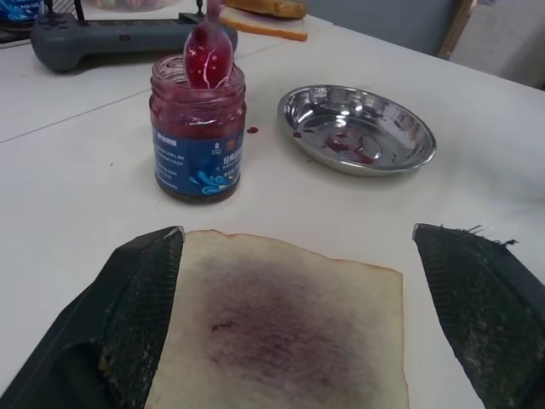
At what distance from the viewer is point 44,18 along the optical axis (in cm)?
34.0

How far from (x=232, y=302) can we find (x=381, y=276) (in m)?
0.086

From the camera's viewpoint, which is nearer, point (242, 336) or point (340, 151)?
point (242, 336)

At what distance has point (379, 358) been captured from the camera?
0.506ft

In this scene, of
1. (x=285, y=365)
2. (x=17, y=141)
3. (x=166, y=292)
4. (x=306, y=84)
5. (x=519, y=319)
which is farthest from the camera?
(x=306, y=84)

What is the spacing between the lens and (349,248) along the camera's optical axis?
21.6 cm

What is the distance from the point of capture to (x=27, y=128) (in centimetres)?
26.1

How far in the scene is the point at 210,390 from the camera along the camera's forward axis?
0.438 feet

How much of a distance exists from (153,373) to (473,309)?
73 mm

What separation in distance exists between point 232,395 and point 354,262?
9.9 centimetres

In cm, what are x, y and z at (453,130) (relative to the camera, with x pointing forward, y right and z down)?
(37.1, 20.2, -8.8)

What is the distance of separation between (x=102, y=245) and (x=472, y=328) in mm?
182

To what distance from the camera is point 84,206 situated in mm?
210

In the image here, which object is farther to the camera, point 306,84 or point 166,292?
point 306,84

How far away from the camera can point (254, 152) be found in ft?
0.927

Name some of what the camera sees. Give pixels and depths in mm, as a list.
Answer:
- spoon [209,53]: 173 mm
- grey controller [129,38]: 349 mm

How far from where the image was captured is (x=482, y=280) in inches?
2.77

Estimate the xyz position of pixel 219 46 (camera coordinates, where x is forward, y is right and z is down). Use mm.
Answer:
(174, -27, -85)
